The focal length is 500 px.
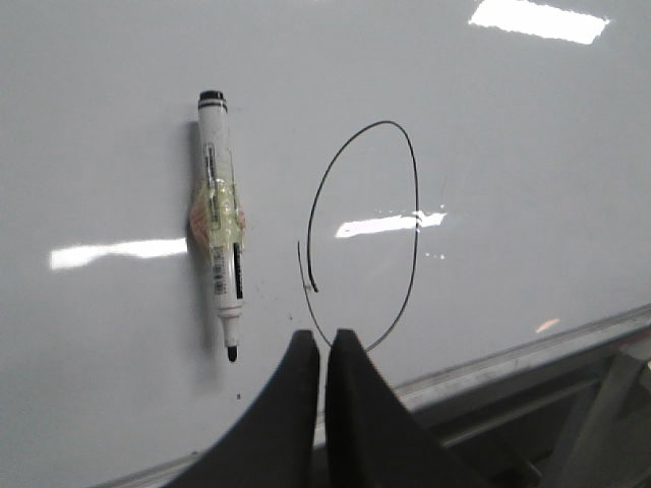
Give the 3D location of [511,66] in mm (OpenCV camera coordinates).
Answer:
(148, -126, 405)

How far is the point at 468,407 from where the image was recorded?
16.15 inches

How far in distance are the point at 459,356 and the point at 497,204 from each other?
120mm

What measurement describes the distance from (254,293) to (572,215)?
0.289m

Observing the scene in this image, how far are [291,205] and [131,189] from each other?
0.300ft

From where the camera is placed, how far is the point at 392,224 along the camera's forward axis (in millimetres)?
341

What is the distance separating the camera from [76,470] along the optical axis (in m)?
0.241

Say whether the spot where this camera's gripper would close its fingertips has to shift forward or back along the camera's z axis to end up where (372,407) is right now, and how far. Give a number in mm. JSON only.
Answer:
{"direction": "back", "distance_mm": 35}

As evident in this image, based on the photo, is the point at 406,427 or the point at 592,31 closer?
the point at 406,427

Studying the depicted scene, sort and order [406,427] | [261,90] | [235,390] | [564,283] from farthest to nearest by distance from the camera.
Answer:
[564,283], [261,90], [235,390], [406,427]

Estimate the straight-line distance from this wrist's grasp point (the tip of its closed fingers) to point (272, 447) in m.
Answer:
0.048

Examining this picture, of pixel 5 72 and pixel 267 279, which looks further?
pixel 267 279

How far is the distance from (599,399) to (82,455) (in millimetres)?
558

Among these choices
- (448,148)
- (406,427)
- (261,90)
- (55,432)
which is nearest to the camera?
(406,427)

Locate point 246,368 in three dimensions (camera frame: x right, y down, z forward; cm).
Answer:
(-4.5, 8.2, 28.5)

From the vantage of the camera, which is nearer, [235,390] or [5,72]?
[5,72]

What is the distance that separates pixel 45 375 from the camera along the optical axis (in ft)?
0.780

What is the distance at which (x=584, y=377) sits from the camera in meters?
0.549

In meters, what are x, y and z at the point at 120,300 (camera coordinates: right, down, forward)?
(-0.105, 0.039, 0.256)

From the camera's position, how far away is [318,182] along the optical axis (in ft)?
1.041

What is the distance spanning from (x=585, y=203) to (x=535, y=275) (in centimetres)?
8.9

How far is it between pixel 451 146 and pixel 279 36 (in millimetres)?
148

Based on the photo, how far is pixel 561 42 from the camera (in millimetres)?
432

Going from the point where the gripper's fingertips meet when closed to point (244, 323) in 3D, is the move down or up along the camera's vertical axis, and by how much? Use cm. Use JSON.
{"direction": "down", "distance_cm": 2.4}

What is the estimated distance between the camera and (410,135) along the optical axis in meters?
0.355

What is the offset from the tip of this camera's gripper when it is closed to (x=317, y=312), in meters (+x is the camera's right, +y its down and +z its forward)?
(-0.005, 0.022, 0.192)

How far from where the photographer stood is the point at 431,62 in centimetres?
37.0
